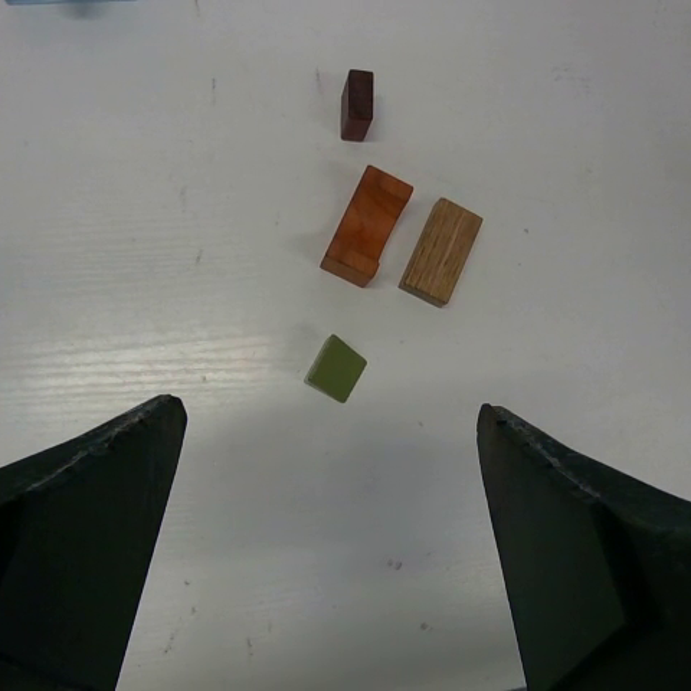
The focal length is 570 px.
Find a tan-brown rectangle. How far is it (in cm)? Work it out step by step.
Location: (451, 231)
Edge pixels: (422, 298), (460, 208)
Size in pixels = √((460 − 422)² + (298 − 208)²) = 98 px
True size ≈ 6.0 cm
Distance = focal length × true size / size in pixels = 570 × 6.0 / 98 = 34.9 cm
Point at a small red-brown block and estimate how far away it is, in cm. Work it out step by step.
Location: (380, 197)
Edge pixels: (343, 278), (392, 176)
Size in pixels = √((392 − 343)² + (278 − 176)²) = 113 px
True size ≈ 6.4 cm
Distance = focal length × true size / size in pixels = 570 × 6.4 / 113 = 32.3 cm
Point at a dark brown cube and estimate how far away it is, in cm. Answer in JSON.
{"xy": [357, 101], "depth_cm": 32.1}
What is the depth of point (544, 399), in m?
0.355
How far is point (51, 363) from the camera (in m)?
0.308
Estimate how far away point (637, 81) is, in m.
0.388
